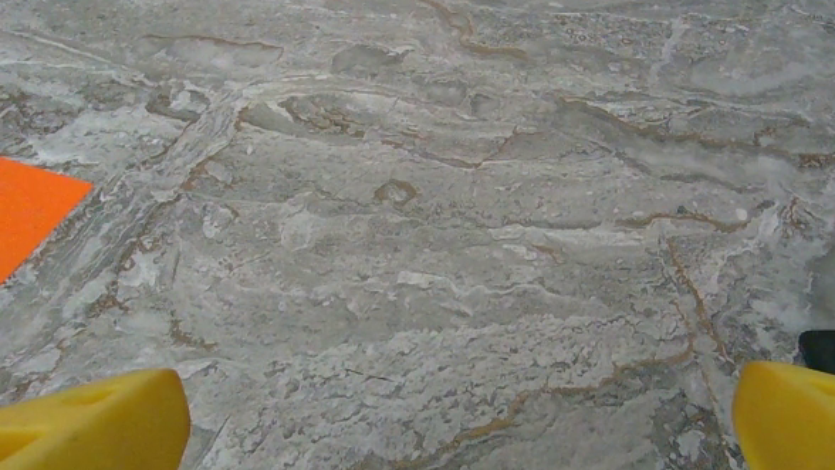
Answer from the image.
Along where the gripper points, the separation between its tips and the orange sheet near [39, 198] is 107 mm.
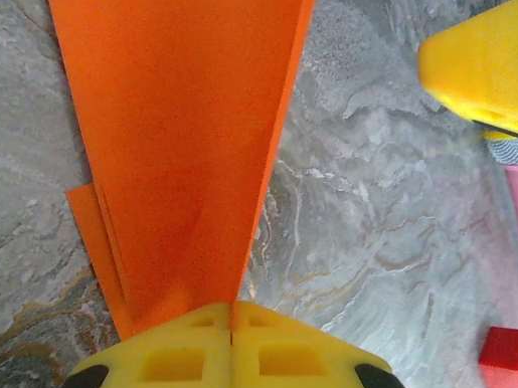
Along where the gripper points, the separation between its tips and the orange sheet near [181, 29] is 49 mm.
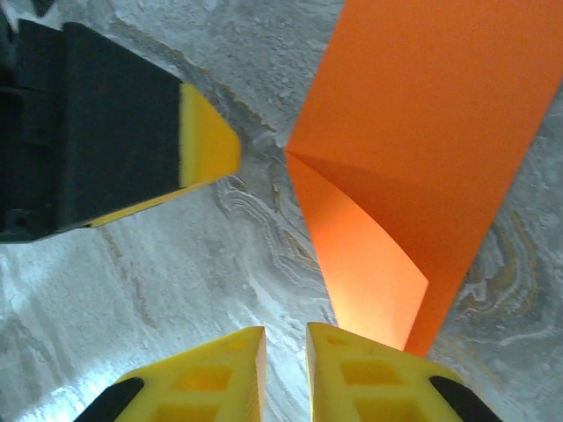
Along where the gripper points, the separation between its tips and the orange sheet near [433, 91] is 89 mm.
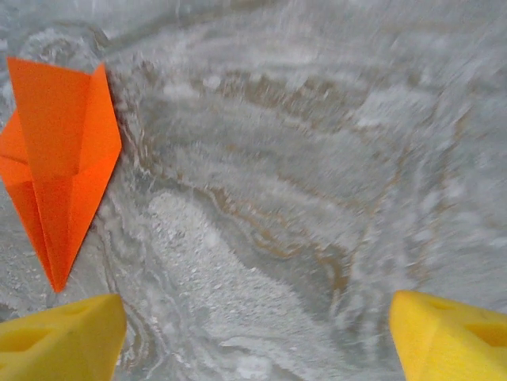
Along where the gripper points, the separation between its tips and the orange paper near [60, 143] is 196 mm.
